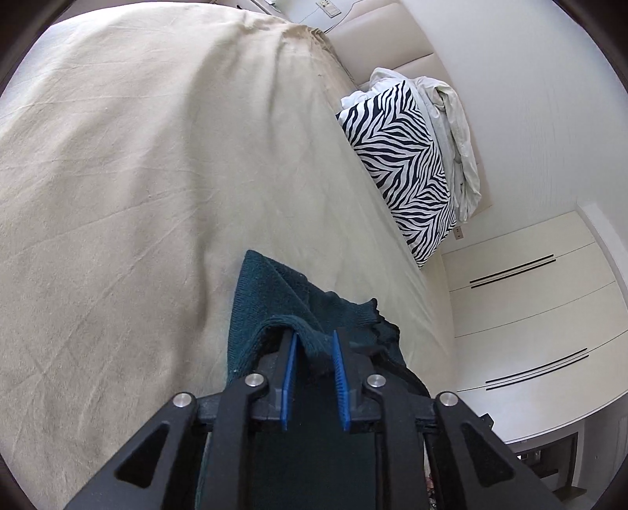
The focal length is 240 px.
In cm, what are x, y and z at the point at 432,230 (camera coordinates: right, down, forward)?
(39.8, -13.5, 73.5)

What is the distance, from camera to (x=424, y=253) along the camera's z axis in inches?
30.20

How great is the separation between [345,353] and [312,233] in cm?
18.8

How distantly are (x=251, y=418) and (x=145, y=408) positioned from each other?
0.247 feet

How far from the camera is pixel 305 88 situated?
15.35 inches

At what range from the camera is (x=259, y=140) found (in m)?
0.23

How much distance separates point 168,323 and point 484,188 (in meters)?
2.25

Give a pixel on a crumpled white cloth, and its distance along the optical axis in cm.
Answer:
(455, 130), 63.8 cm

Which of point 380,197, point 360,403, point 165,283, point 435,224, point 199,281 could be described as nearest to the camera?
point 360,403

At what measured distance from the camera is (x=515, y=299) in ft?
5.06

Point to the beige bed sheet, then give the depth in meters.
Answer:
(137,176), 0.110 meters

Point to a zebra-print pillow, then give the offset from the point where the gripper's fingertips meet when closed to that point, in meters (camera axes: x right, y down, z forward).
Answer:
(400, 156), offset (0.238, -0.350, 0.454)

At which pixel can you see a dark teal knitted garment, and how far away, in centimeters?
[271, 297], 16.9 centimeters

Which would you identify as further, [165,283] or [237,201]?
[237,201]

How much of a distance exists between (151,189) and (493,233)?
104.07 inches

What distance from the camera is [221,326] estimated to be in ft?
0.47

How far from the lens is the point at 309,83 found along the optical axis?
41.8cm

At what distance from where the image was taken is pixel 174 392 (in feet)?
0.34

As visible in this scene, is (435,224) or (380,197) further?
(435,224)

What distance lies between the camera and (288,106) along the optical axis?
0.31 meters

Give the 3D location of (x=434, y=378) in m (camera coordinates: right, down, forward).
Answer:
(0.358, 0.324, 0.603)
